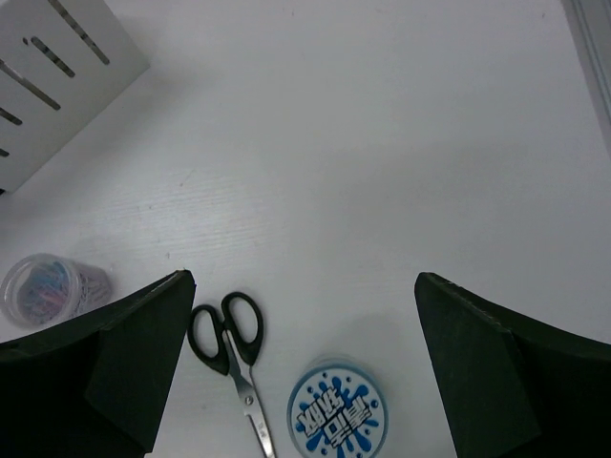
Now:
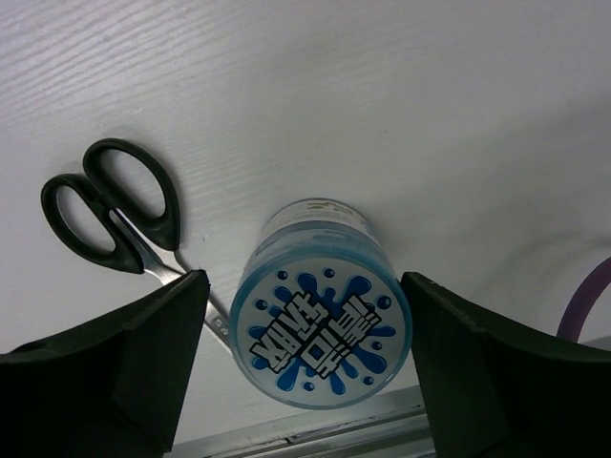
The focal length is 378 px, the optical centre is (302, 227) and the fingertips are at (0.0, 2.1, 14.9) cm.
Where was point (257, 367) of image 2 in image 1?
[298, 430]
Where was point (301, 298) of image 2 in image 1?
[331, 391]
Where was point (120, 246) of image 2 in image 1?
[221, 354]
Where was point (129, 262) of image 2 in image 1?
[222, 366]
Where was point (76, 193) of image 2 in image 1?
[211, 316]
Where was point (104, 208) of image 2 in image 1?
[222, 328]
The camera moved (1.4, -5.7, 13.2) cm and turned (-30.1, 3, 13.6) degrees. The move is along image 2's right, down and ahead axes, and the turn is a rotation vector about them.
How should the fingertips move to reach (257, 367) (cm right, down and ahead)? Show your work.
Match in image 1: (298, 430)
Lens distortion: small
With the camera's turn undone = (298, 430) rotated by (30.1, -3, -13.6) degrees = (300, 214)
Shift in y = 214 - 367 = -153 px
Pixels from centre = 214 - 227 = -13 px
Depth = (focal length * move down - pixels from centre * move ahead) / shift = (378 * (-5.7) - (-13) * 13.2) / (-153) = (-2154.6 - (-171.6)) / (-153) = -1983 / (-153) = 13.0 cm
Right of the camera = (x - centre x) * depth / focal length = (257 - 302) * 13.0 / 378 = -1.5 cm
Down from the camera = (y - centre y) * depth / focal length = (367 - 227) * 13.0 / 378 = 4.8 cm
From the fingertips = (right, down, depth) - fingertips = (-1.5, 4.8, 13.0) - (0.0, 2.1, 14.9) = (-1.5, 2.7, -1.9) cm
Would the fingertips close on that exact spot? maybe
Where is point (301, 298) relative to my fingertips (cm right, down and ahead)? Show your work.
Match in image 1: (331, 391)
Lens distortion: small
With the camera's turn undone = (331, 391) rotated by (30.1, -3, -13.6) degrees = (322, 176)
Shift in y = 176 - 298 = -122 px
Pixels from centre = 176 - 227 = -51 px
Depth = (focal length * move down - pixels from centre * move ahead) / shift = (378 * (-5.7) - (-51) * 13.2) / (-122) = (-2154.6 - (-673.2)) / (-122) = -1481.4 / (-122) = 12.1 cm
Right of the camera = (x - centre x) * depth / focal length = (301 - 302) * 12.1 / 378 = 0.0 cm
Down from the camera = (y - centre y) * depth / focal length = (298 - 227) * 12.1 / 378 = 2.3 cm
From the fingertips = (right, down, depth) - fingertips = (0.0, 2.3, 12.1) - (0.0, 2.1, 14.9) = (0.0, 0.2, -2.8) cm
Would the fingertips close on that exact spot? no
